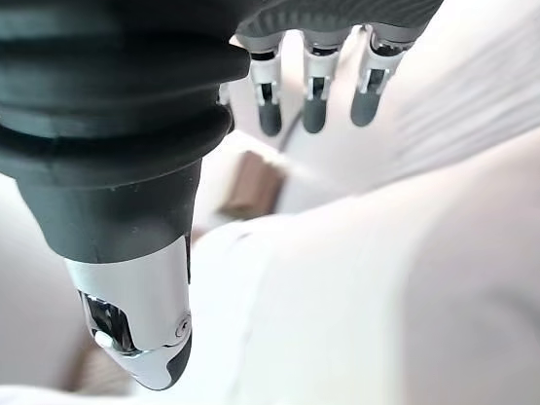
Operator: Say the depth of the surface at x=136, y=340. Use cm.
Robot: Approximately 7.5 centimetres.
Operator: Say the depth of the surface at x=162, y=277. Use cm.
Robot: Approximately 7.1 centimetres.
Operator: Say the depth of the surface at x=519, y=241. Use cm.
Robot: Approximately 28.8 centimetres.
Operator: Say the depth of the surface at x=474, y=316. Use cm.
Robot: Approximately 27.7 centimetres.
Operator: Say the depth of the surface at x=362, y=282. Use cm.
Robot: Approximately 38.1 centimetres.
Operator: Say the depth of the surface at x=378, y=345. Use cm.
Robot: Approximately 32.4 centimetres.
